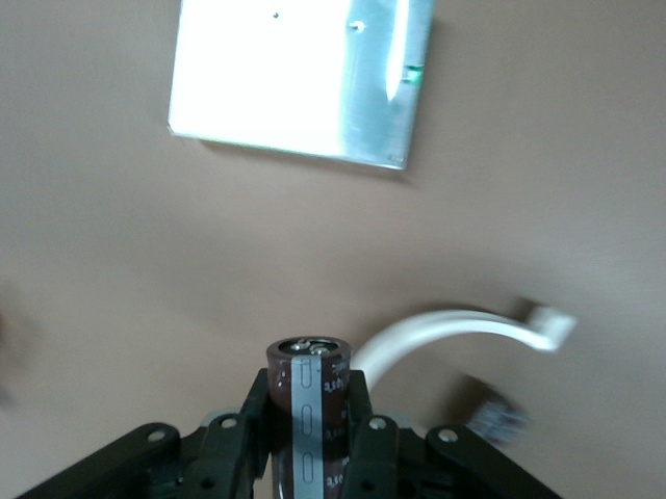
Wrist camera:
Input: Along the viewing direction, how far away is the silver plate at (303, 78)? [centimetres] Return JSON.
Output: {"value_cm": 21.3}
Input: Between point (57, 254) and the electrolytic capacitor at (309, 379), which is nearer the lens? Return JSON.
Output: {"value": "electrolytic capacitor at (309, 379)"}
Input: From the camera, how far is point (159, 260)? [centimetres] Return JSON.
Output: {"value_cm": 27.4}
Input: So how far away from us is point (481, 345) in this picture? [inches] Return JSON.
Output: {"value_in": 10.6}
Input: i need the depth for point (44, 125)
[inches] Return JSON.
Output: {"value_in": 10.4}
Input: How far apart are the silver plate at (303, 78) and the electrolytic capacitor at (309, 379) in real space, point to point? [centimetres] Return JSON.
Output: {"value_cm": 15.8}
